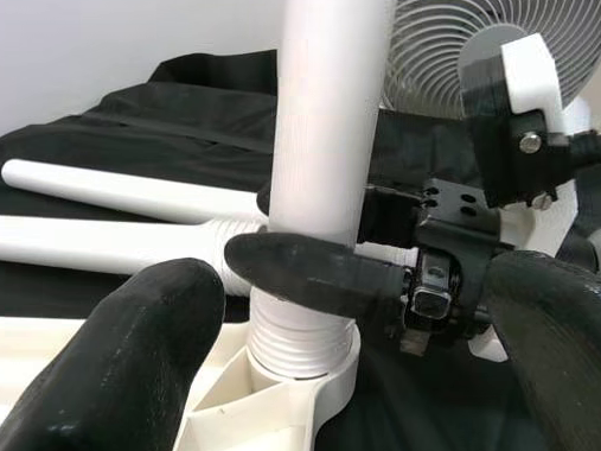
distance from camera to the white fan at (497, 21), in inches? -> 16.1 inches
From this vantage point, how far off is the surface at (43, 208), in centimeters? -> 40.9 centimeters
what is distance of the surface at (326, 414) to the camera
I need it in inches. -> 8.8 inches
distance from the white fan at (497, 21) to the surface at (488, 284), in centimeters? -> 37.8 centimeters
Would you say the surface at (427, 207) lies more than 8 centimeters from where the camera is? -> Yes
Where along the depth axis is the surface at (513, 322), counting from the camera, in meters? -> 0.090 meters
